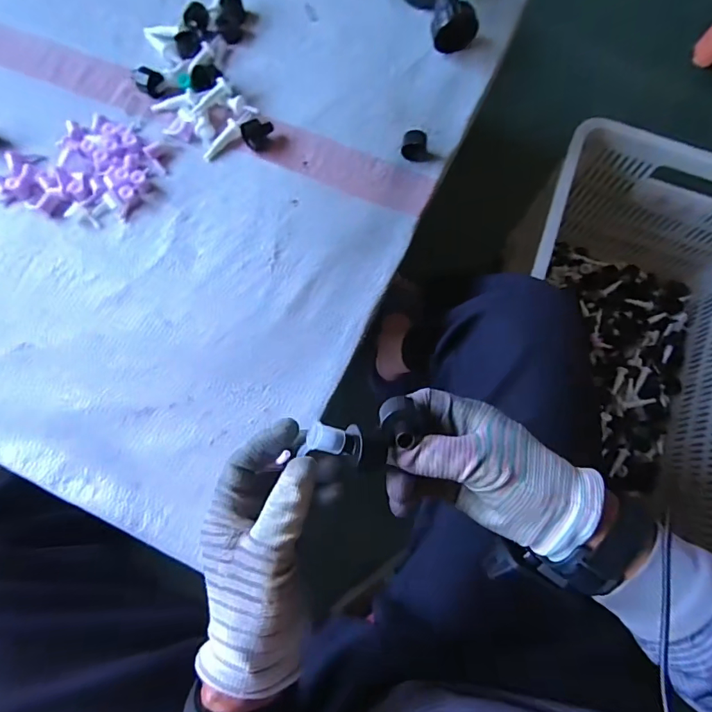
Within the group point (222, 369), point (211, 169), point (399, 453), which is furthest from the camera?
point (211, 169)

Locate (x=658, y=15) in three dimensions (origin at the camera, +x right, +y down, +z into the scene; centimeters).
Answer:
(97.0, -109.4, 144.8)

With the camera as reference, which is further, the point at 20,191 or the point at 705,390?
the point at 705,390

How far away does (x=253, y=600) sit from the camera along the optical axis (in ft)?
0.855

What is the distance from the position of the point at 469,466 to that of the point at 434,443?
0.084 ft

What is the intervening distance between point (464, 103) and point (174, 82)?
1.196ft

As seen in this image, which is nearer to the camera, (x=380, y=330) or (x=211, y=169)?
(x=211, y=169)

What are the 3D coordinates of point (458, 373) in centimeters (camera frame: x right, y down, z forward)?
(11.6, 2.0, 50.9)

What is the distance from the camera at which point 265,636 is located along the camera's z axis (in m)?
0.262

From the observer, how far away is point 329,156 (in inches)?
21.85

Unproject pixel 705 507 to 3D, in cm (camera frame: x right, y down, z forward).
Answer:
(55.7, 24.1, 71.9)

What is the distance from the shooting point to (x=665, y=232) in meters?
0.886

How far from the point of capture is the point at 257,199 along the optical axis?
1.760ft

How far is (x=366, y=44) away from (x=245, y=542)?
0.623m

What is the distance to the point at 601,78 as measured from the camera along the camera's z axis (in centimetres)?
132.9

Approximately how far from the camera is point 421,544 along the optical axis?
0.484 meters

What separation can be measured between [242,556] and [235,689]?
0.229 feet

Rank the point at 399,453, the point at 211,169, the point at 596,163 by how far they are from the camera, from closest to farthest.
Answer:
the point at 399,453
the point at 211,169
the point at 596,163

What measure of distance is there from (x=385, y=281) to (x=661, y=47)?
1464 mm

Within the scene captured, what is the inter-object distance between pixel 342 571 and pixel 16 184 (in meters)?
0.764

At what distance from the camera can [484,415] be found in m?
0.313

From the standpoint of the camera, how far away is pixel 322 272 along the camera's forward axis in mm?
512

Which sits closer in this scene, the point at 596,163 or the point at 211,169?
the point at 211,169
